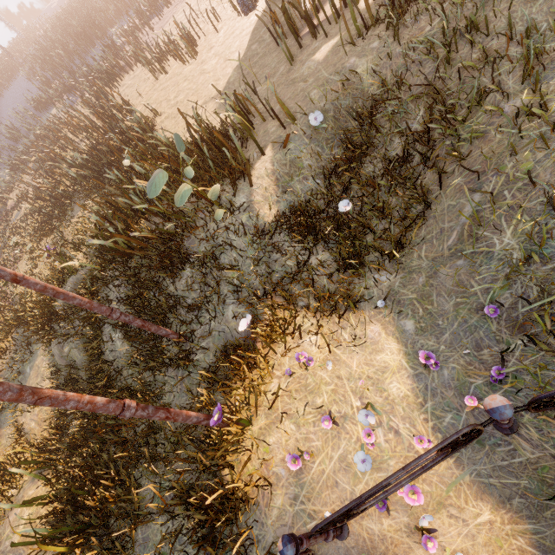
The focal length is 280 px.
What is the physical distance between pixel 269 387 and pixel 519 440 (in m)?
2.81

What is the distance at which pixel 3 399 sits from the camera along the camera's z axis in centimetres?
248

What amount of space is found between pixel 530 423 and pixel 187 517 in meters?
4.20

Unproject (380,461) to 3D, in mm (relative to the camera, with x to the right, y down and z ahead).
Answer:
(1138, 2040, 3072)

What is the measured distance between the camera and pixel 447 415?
3.05 m

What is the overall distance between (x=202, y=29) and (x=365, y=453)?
59.6 ft

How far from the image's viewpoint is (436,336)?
11.2 feet

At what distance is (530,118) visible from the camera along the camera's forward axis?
2854mm

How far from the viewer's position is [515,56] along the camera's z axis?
334 centimetres

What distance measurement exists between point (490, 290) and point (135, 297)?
6.69 metres

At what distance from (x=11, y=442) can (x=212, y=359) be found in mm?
9950

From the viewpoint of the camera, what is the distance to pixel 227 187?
5.79m

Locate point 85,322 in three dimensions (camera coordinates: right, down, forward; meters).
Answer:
(-4.98, 1.16, 7.19)

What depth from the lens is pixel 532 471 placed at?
2537 millimetres

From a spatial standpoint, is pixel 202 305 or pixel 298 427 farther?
pixel 202 305

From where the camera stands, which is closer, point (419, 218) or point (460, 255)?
point (460, 255)

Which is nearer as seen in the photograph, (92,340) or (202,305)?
(202,305)

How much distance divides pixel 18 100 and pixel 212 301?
3943 cm

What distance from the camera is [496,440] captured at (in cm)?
276

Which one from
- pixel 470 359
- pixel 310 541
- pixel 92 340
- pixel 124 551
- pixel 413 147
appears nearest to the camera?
pixel 310 541

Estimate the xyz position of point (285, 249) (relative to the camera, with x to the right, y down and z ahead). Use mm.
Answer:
(147, -503, 4957)

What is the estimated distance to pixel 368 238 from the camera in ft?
15.3

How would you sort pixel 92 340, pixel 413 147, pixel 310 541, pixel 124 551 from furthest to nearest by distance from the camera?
pixel 92 340 > pixel 124 551 > pixel 413 147 > pixel 310 541
